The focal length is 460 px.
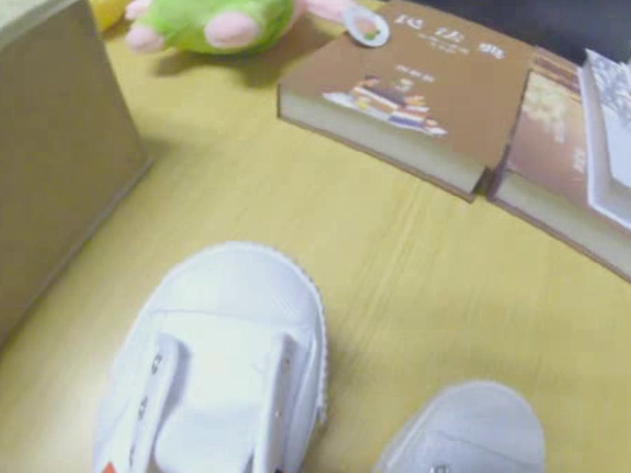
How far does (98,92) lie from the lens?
243mm

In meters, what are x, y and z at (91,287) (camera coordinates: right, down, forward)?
(-0.146, 0.034, 0.272)

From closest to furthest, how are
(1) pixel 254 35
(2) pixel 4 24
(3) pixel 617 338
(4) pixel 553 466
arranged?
(2) pixel 4 24
(4) pixel 553 466
(3) pixel 617 338
(1) pixel 254 35

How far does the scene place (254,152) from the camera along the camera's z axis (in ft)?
1.126

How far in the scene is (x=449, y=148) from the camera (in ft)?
0.997

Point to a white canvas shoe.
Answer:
(229, 352)

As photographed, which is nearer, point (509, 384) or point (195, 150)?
point (509, 384)

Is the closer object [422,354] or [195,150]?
[422,354]

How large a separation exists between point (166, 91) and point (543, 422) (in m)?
0.423

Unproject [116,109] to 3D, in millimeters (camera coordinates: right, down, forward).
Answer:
(-124, -100, 268)

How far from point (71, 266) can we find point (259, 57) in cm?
28.4

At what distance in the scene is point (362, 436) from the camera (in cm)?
22.7

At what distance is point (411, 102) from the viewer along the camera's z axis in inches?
13.06

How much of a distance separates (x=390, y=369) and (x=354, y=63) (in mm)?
279

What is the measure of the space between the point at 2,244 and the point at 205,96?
0.235m

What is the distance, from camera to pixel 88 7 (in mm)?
200

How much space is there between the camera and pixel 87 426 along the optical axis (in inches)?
8.50

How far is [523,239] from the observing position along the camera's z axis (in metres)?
0.304
